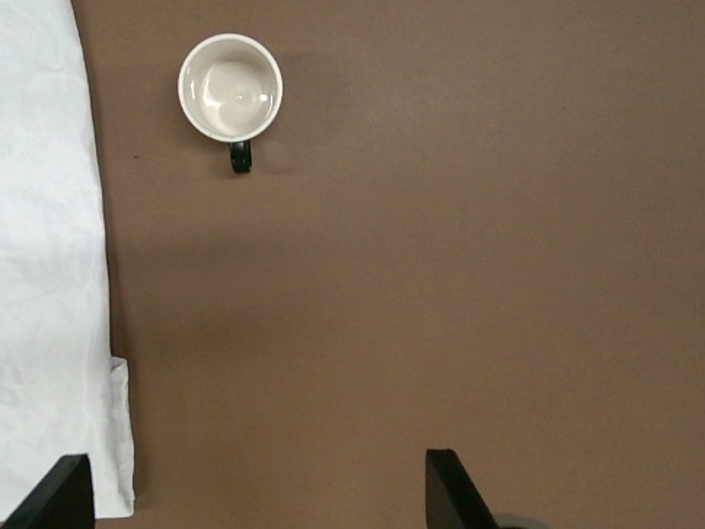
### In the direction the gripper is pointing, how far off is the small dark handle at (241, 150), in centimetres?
38.7

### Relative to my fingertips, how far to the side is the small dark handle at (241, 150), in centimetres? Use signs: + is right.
-3.9

